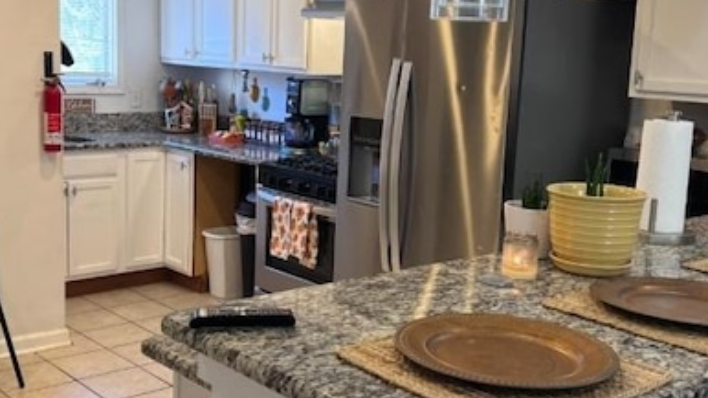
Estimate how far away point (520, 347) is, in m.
1.387
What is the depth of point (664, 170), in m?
2.281
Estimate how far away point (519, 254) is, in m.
1.926
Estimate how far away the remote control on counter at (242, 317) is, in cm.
150.1
